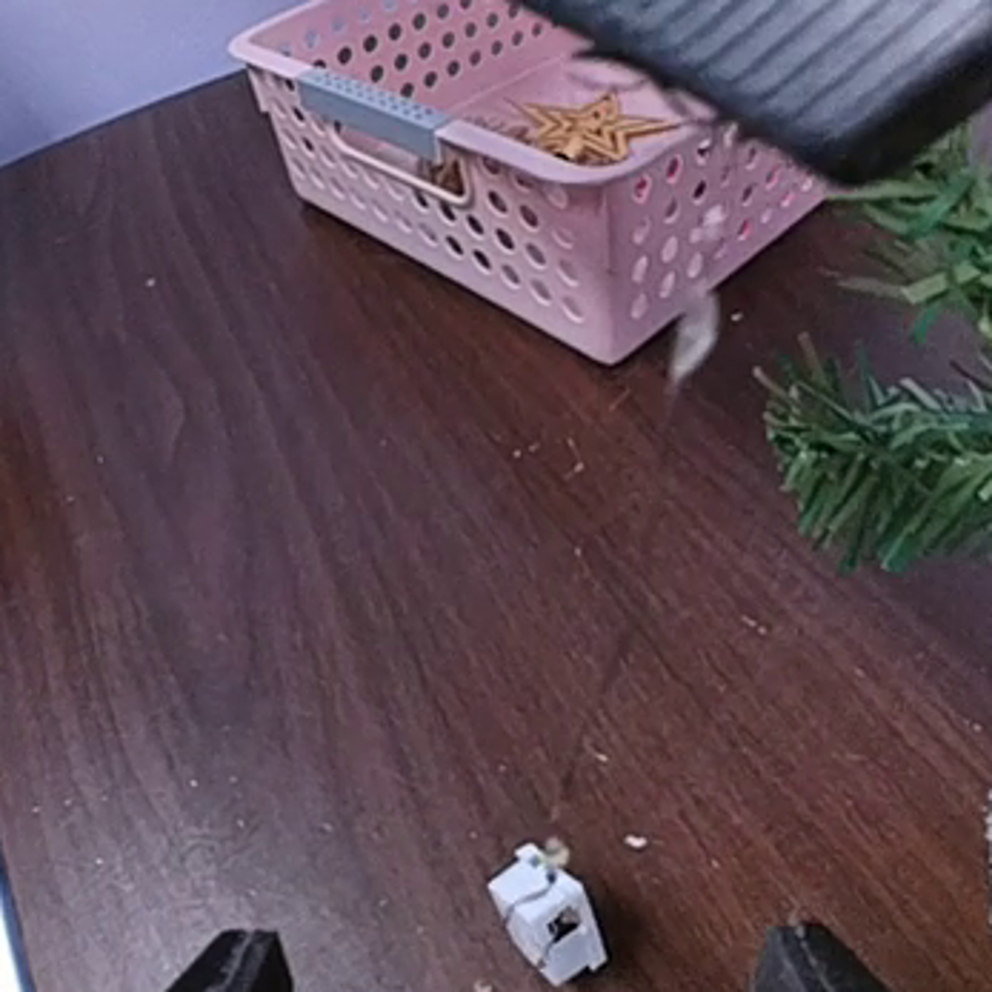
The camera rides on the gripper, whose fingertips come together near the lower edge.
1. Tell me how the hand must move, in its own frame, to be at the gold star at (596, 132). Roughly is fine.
right: 4 cm, up: 5 cm, forward: 40 cm
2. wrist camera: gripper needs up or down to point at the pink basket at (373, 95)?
up
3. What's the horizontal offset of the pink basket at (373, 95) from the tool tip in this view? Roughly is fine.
left: 5 cm
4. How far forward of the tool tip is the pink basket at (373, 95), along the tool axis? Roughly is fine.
~27 cm
